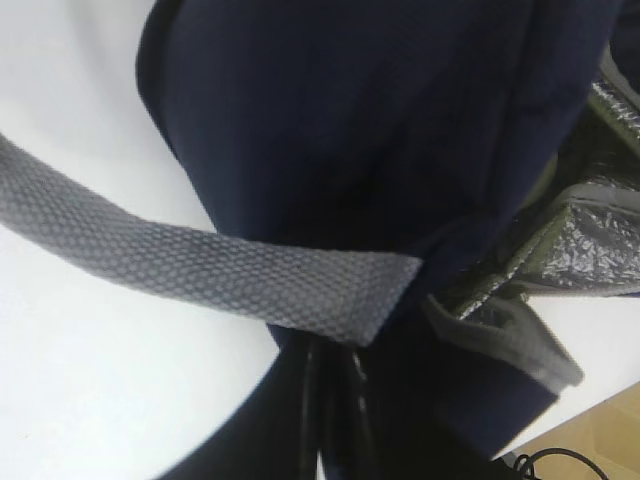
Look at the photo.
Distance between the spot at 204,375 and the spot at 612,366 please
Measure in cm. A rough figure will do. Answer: 27
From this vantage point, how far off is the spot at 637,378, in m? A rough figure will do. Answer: 0.34
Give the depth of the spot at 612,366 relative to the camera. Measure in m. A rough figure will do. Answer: 0.33
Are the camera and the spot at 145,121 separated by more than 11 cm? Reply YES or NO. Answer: YES
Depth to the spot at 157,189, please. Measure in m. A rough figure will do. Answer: 0.23
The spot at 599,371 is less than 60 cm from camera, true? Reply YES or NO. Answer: YES
